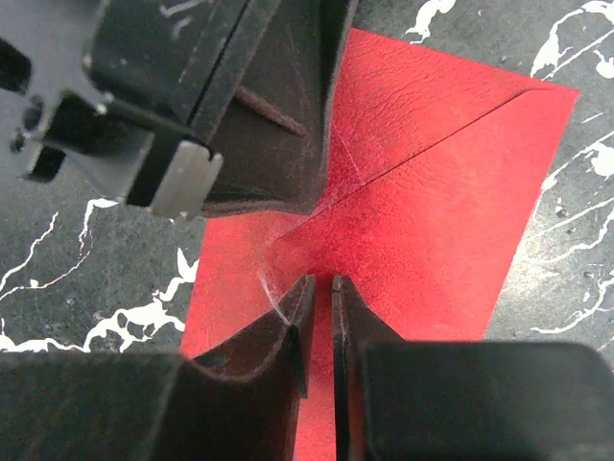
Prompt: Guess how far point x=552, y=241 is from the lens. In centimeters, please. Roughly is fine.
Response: 14 cm

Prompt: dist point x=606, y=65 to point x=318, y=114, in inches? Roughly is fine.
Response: 4 in

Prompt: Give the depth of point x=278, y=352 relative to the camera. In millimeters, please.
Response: 82 mm

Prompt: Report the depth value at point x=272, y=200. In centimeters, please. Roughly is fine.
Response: 11 cm

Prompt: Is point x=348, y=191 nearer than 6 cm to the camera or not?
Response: no

